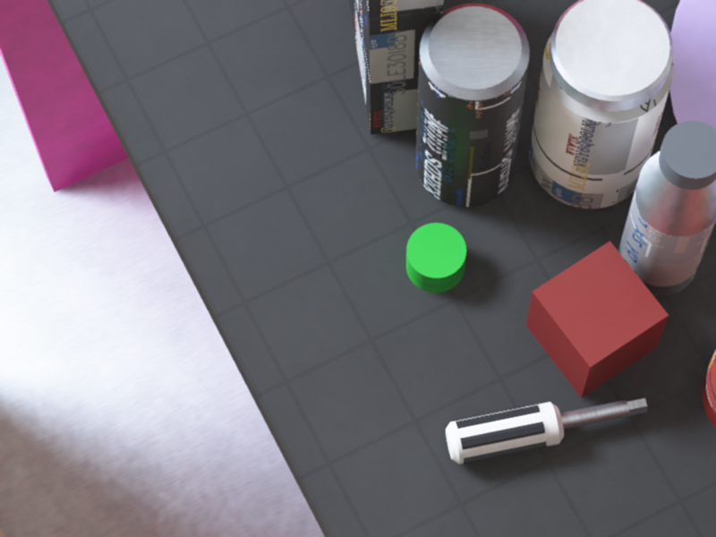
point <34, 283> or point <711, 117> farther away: point <34, 283>
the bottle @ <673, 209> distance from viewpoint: 37.7 inches
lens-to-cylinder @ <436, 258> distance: 41.0 inches
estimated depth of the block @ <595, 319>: 39.3 inches
